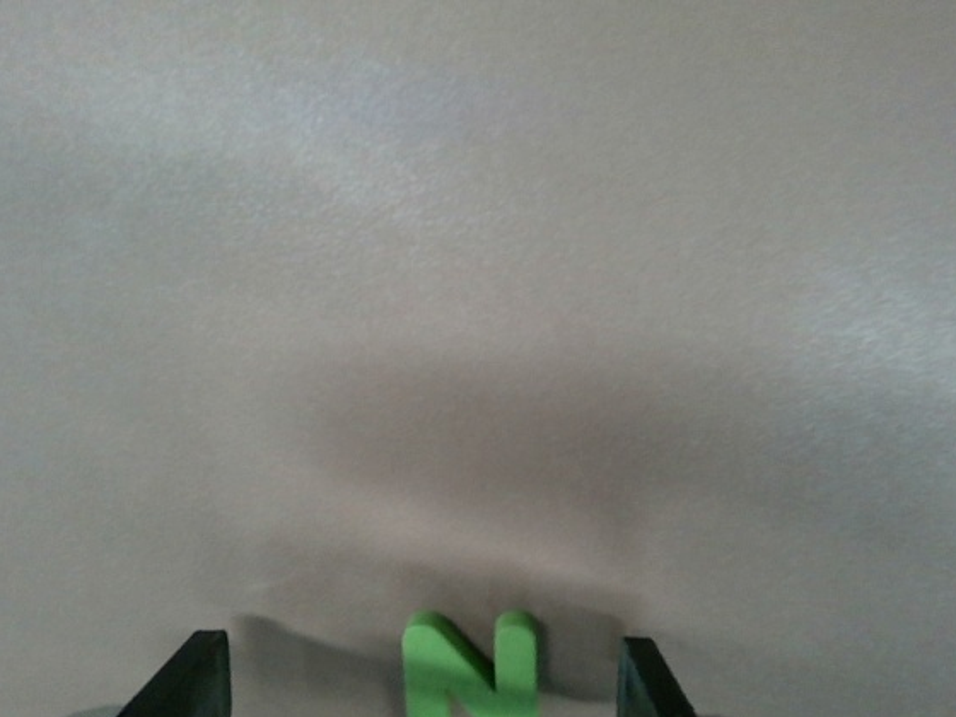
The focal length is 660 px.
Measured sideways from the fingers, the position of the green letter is 0.6 centimeters right.
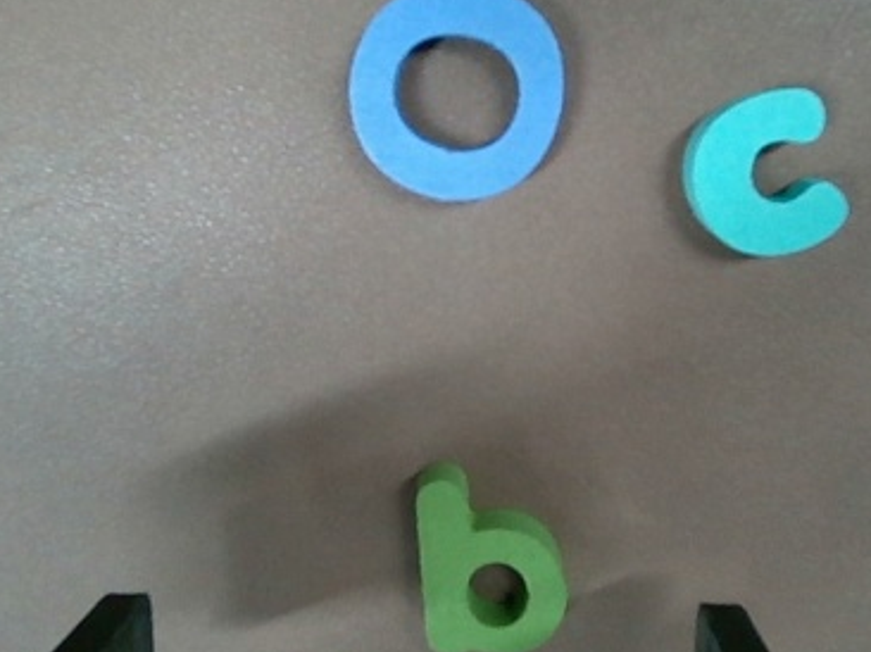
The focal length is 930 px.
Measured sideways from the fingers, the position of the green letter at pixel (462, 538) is 0.7 centimeters right.
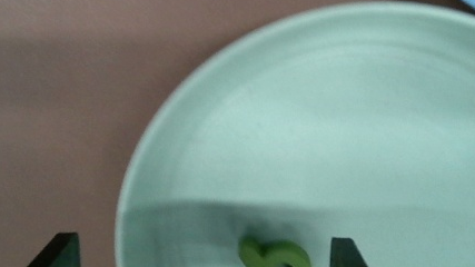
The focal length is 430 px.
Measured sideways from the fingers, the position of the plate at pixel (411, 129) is 8.3 centimeters right.
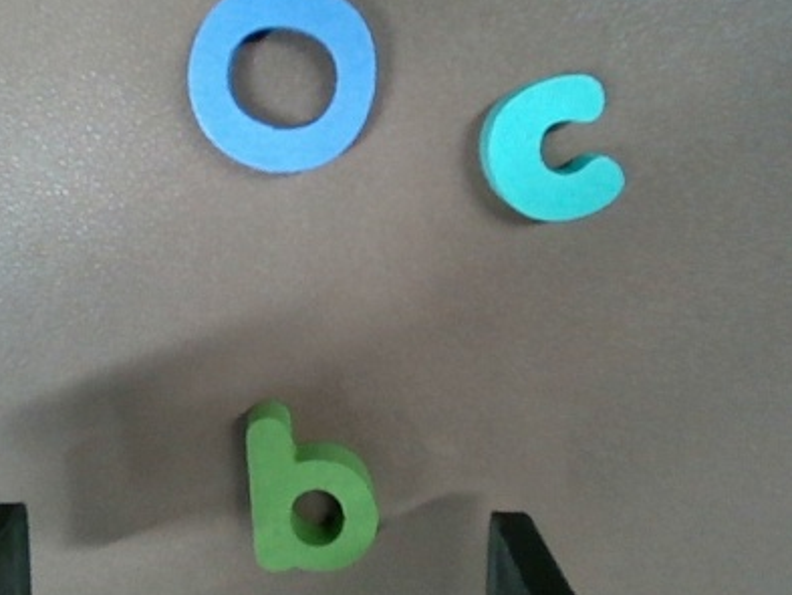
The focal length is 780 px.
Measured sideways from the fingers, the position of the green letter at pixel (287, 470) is 0.6 centimeters right.
